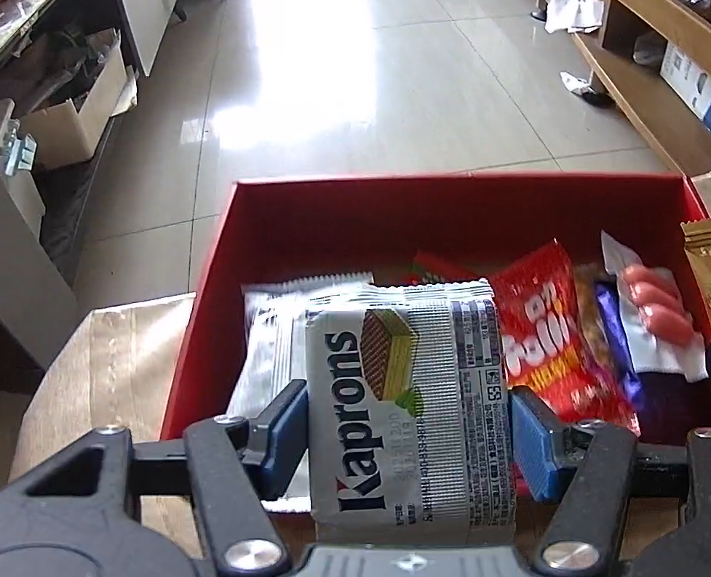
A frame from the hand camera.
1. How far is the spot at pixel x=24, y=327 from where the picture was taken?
43.6cm.
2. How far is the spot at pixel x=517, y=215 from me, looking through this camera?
30.8cm.
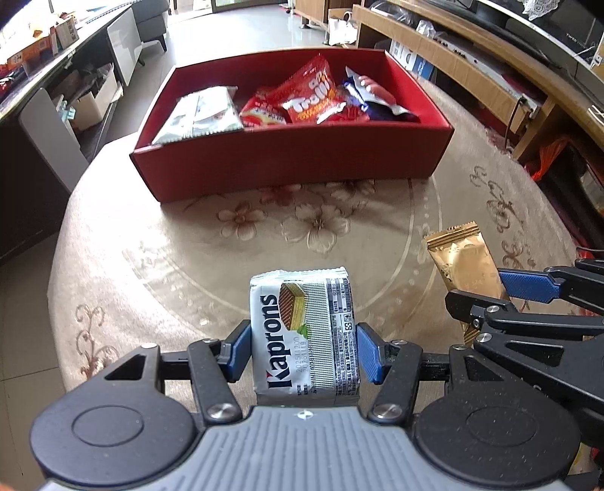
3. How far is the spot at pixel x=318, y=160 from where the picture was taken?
22.5cm.
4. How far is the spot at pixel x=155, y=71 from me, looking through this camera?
95.6cm.
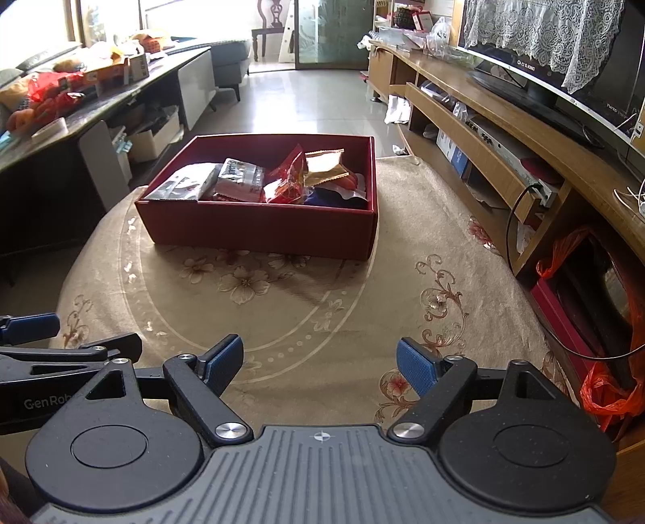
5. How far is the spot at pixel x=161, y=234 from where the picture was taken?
33.2cm.
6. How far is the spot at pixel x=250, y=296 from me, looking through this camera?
30.0cm.
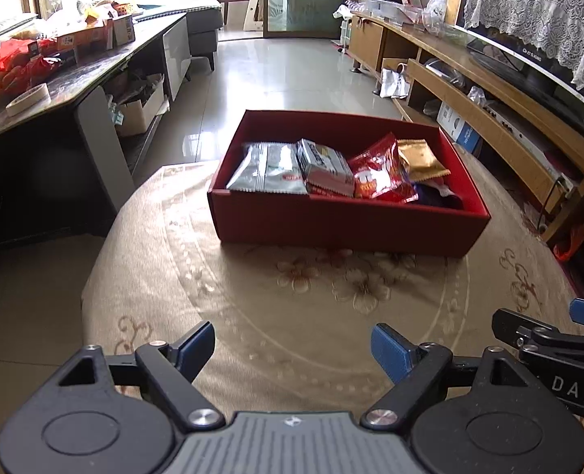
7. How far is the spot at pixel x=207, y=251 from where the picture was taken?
30.2cm.
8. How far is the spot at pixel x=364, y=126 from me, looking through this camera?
38.1cm.
